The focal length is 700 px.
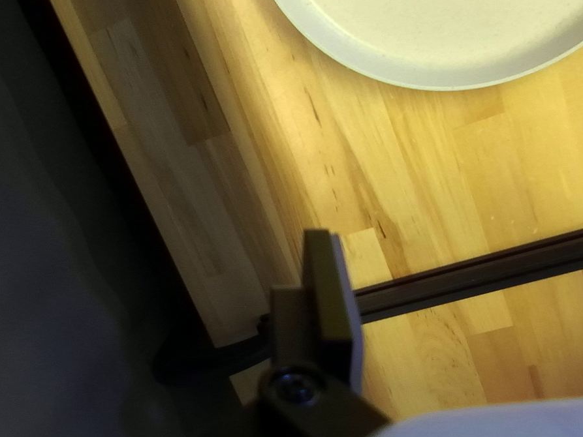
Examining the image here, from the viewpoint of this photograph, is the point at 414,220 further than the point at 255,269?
No

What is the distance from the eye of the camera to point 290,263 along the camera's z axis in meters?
0.515

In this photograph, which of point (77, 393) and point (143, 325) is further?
point (143, 325)

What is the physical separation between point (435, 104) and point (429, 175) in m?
0.048

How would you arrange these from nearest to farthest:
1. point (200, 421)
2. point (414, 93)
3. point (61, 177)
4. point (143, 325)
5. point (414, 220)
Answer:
point (414, 93), point (414, 220), point (61, 177), point (143, 325), point (200, 421)

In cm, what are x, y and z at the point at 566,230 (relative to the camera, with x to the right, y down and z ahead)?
(18.3, 0.9, 47.6)

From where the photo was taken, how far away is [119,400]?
582 millimetres

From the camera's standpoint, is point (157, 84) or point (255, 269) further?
point (255, 269)

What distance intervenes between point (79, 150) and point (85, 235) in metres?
0.090

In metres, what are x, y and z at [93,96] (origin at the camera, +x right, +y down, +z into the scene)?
(-0.144, -0.088, 0.499)

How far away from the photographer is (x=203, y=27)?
18.28 inches

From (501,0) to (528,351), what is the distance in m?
0.246

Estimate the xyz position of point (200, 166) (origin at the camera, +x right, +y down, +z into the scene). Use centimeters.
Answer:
(-6.6, -3.7, 49.9)

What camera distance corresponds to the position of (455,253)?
493 mm

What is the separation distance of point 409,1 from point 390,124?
0.254ft

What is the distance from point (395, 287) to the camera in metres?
0.504

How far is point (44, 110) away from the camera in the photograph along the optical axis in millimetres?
622

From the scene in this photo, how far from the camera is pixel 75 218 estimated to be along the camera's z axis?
611mm

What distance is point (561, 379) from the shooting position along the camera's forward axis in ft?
1.692

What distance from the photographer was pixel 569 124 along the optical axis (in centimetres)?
45.2

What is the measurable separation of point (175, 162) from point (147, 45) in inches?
3.26

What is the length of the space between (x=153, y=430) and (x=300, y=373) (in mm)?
555

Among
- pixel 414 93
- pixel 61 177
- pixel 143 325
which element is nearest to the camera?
pixel 414 93
